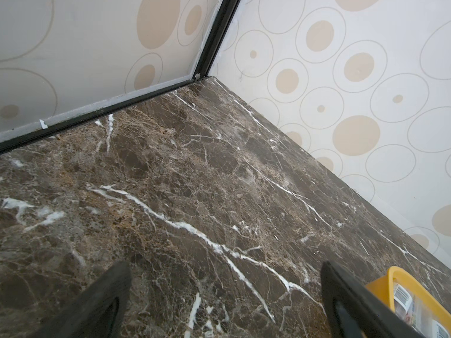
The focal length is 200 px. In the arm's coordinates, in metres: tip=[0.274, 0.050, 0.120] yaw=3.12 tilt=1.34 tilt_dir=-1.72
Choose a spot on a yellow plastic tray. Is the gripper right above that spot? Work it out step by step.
Yellow plastic tray: pixel (406, 279)
Spot straight below the gripper: (154, 323)
Offset right in the picture ≈ 0.300 m
Offset up in the picture ≈ 0.057 m
Picture right, in the arm's axes = (cos(yaw), sin(yaw)) = (cos(3.12), sin(3.12)) = (-1.000, 0.022)
Picture up, in the arm's axes = (-sin(yaw), cos(yaw)) = (-0.022, -1.000)
Move = offset right * picture right + offset up * picture up = 0.300 * (-1.000, 0.022) + 0.057 * (-0.022, -1.000) = (-0.301, -0.050) m
Goal = tip + move = (0.274, 0.050) + (-0.301, -0.050) = (-0.027, 0.000) m
Distance to move = sqrt((-0.301)^2 + (-0.050)^2) = 0.305 m
Lined up (within 0.02 m)? 0.305 >= 0.02, so no
